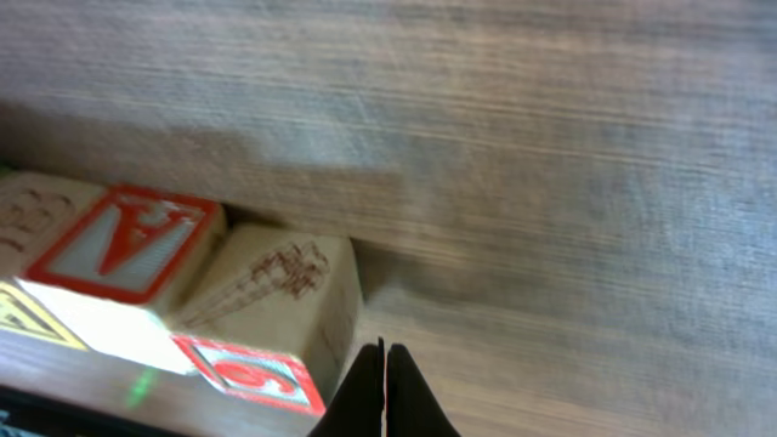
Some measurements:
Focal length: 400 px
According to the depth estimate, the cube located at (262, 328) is 76 millimetres from the camera.
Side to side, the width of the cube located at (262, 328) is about 37 millimetres.
